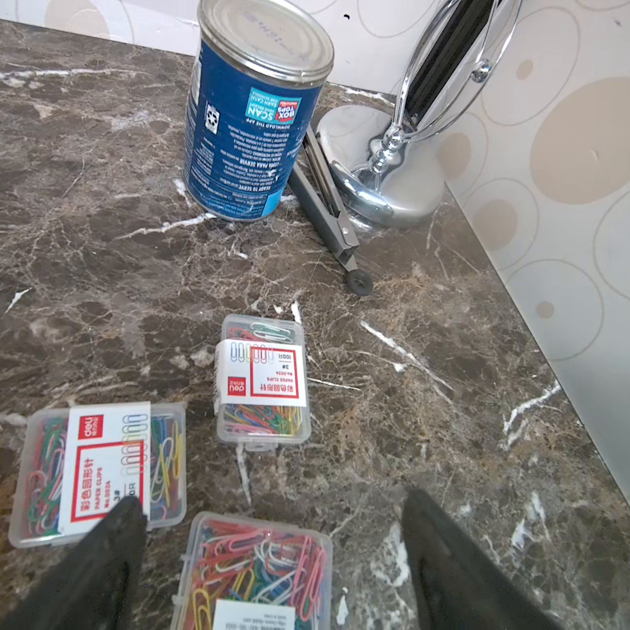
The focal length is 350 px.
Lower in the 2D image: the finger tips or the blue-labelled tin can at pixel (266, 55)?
the finger tips
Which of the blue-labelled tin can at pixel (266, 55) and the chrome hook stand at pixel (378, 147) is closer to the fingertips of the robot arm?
the blue-labelled tin can
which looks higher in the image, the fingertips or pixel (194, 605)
the fingertips
